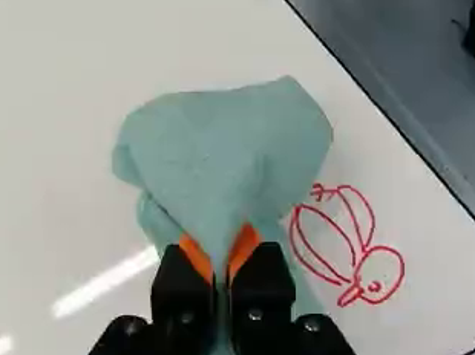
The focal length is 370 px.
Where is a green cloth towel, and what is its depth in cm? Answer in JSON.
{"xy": [222, 161], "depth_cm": 17.7}
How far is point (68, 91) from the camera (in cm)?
38.5
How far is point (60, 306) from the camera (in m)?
0.333
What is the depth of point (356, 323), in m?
0.262
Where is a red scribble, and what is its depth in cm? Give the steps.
Pixel: (345, 276)
Opposite edges: (315, 275), (376, 219)
Size in pixels = √((376 - 315)² + (275 - 219)²) = 83 px
True size ≈ 6.2 cm
Depth = focal length · true size / size in pixels = 370 · 6.2 / 83 = 27.6 cm
